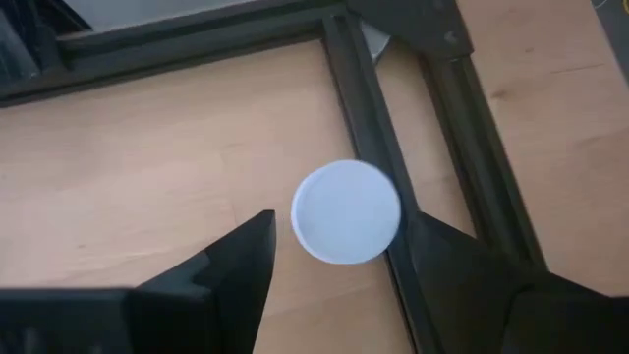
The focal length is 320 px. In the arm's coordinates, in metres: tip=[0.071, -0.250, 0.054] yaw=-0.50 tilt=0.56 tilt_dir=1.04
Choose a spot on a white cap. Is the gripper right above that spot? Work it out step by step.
White cap: at (346, 207)
Spot straight below the gripper: (344, 230)
Error right in the image ≈ 0.001 m
Error up in the image ≈ 0.007 m
Image right, in the arm's axes = (cos(yaw), sin(yaw)) = (cos(-0.50), sin(-0.50)) = (0.878, -0.479)
Image up, in the arm's axes = (-sin(yaw), cos(yaw)) = (0.479, 0.878)
Move = error right × image right + error up × image up = 0.001 × (0.878, -0.479) + 0.007 × (0.479, 0.878) = (0.004, 0.006) m
New position = tip + move = (0.071, -0.250) + (0.004, 0.006) = (0.075, -0.244) m
Distance to move = √(0.004² + 0.006²) = 0.007 m
Lined up (within 0.02 m)? 0.007 < 0.02, so yes
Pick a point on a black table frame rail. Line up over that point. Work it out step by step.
Black table frame rail: at (75, 62)
Spot straight below the gripper: (344, 230)
Error right in the image ≈ -0.137 m
Error up in the image ≈ 0.089 m
Image right, in the arm's axes = (cos(yaw), sin(yaw)) = (cos(-0.50), sin(-0.50)) = (0.878, -0.479)
Image up, in the arm's axes = (-sin(yaw), cos(yaw)) = (0.479, 0.878)
Move = error right × image right + error up × image up = -0.137 × (0.878, -0.479) + 0.089 × (0.479, 0.878) = (-0.078, 0.144) m
New position = tip + move = (0.071, -0.250) + (-0.078, 0.144) = (-0.007, -0.106) m
Distance to move = √((-0.078)² + 0.144²) = 0.164 m
Lined up already (within 0.02 m)? 0.164 ≥ 0.02, so no
